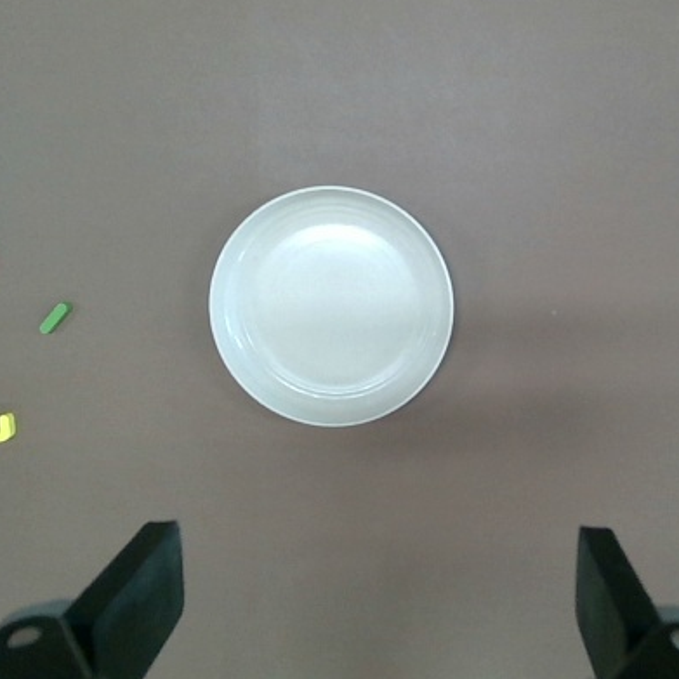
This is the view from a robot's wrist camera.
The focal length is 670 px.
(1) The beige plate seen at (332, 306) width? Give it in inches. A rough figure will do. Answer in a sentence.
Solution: The beige plate seen at (332, 306) is roughly 8 inches across.
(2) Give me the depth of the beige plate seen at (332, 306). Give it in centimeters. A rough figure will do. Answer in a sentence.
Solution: The estimated depth of the beige plate seen at (332, 306) from the camera is 57 centimeters.
